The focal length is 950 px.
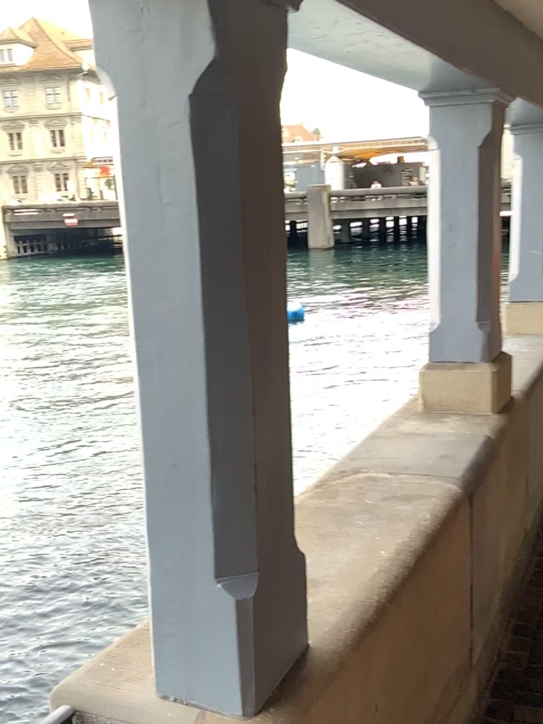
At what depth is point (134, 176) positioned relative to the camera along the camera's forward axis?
143 centimetres

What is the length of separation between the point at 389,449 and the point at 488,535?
0.56 meters

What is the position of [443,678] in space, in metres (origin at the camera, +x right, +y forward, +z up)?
(0.48, 2.61, -0.88)

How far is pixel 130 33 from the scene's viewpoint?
1397 millimetres

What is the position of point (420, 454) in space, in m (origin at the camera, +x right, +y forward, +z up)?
(0.47, 2.97, -0.29)

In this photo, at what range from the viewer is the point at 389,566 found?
6.94 ft

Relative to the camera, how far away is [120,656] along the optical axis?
169 centimetres

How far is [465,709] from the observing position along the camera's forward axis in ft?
9.21

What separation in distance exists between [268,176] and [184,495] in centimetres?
51

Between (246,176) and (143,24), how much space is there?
0.25 metres

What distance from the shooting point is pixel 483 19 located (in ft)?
9.54

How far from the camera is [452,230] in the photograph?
11.1 feet

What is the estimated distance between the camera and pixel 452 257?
11.1 feet

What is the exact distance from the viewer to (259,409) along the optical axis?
4.87 feet

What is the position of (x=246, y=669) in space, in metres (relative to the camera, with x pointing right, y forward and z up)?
(-0.04, 1.51, -0.49)

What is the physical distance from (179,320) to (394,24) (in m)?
1.01
